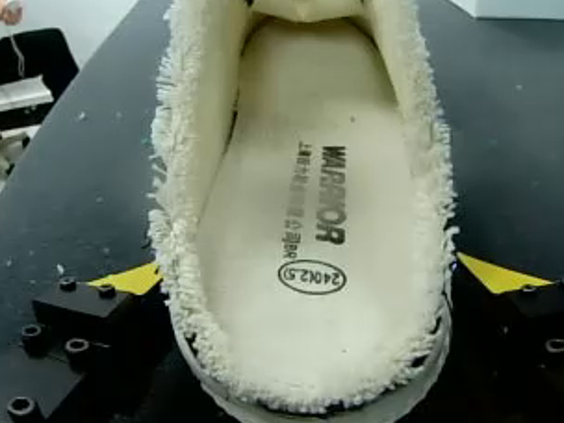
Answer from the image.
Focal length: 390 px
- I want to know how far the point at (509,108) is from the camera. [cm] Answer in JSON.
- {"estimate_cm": 19.4}
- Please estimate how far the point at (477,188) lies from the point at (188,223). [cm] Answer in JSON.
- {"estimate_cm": 12.5}
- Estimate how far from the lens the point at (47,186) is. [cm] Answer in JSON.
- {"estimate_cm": 18.0}
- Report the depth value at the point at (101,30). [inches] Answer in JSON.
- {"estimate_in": 56.9}
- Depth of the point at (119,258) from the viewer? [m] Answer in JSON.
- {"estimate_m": 0.145}
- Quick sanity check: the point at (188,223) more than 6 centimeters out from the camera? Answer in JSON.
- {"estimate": true}
